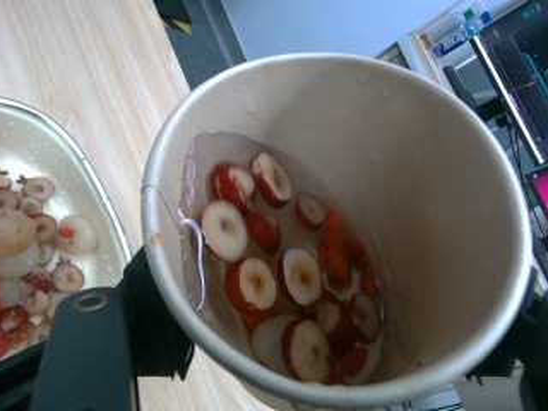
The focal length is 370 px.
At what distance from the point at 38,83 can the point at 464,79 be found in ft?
6.056

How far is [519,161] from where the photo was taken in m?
1.555

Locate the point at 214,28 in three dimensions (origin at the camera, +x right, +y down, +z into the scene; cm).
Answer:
(-27.3, -82.2, 172.5)

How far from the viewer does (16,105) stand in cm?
19.2

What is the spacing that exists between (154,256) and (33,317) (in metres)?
0.160

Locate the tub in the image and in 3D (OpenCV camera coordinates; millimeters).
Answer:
(89, 184), at (-103, -12, 209)

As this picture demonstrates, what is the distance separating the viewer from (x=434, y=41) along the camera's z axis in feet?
4.194

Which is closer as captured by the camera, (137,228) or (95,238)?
(95,238)

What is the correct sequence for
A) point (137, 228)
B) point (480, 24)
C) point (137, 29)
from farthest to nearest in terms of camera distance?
point (480, 24)
point (137, 29)
point (137, 228)

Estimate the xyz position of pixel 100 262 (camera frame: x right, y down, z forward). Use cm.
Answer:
(-9.7, 3.2, 20.9)

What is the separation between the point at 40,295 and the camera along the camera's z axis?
18.3cm

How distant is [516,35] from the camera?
1380mm

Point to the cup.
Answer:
[396, 172]

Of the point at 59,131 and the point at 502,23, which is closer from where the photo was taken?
the point at 59,131

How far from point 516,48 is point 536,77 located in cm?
13.5

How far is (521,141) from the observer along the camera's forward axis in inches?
60.50

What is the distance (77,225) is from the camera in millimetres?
205

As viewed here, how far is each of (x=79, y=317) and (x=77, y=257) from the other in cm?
16.5

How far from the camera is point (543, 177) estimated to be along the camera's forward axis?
140.9 centimetres
